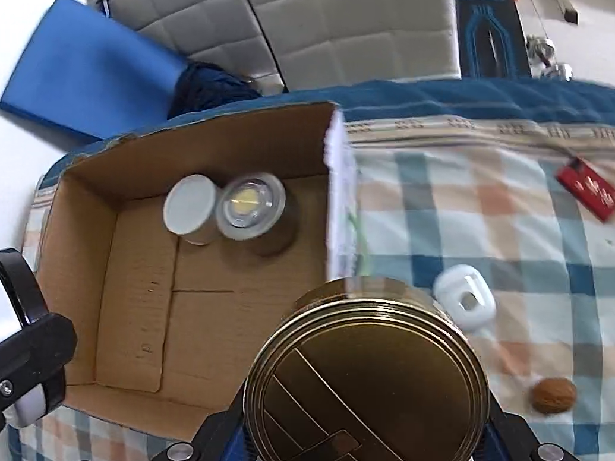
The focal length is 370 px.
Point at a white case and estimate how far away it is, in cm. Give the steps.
Location: (465, 303)
Endpoints: (446, 269), (484, 326)
Size in the image = √((484 - 446)² + (326 - 269)²) = 69 px
True size ≈ 5.8 cm
Distance = focal length · true size / size in the image = 370 · 5.8 / 69 = 31.1 cm
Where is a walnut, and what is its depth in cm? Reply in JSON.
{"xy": [554, 395], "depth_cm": 26.1}
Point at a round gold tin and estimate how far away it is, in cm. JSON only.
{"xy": [367, 398], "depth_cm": 8.5}
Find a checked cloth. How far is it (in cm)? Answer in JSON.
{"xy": [605, 357], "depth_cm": 27.4}
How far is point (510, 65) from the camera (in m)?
1.05
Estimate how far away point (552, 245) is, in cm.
30.3
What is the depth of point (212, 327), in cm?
34.4
